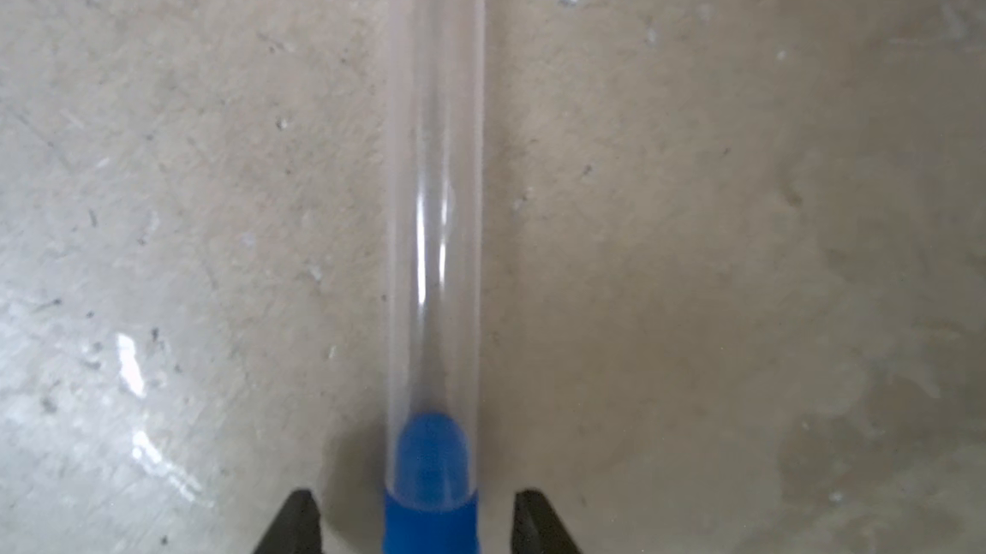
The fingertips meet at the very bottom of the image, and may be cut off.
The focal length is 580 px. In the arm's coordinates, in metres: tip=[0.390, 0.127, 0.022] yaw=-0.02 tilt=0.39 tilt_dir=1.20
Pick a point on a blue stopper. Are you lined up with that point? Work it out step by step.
Blue stopper: at (430, 532)
Where the gripper would land: (418, 526)
Error right in the picture: about 0.002 m
Error up in the picture: about 0.002 m
Picture right, in the arm's axes = (cos(yaw), sin(yaw)) = (cos(-0.02), sin(-0.02)) = (1.000, -0.020)
Picture up, in the arm's axes = (-sin(yaw), cos(yaw)) = (0.020, 1.000)
Move = error right * picture right + error up * picture up = 0.002 * (1.000, -0.020) + 0.002 * (0.020, 1.000) = (0.002, 0.002) m
Target = tip + move = (0.390, 0.127) + (0.002, 0.002) = (0.392, 0.129) m
Length of the move = sqrt(0.002^2 + 0.002^2) = 0.003 m
Lined up (within 0.02 m)? 0.003 < 0.02, so yes
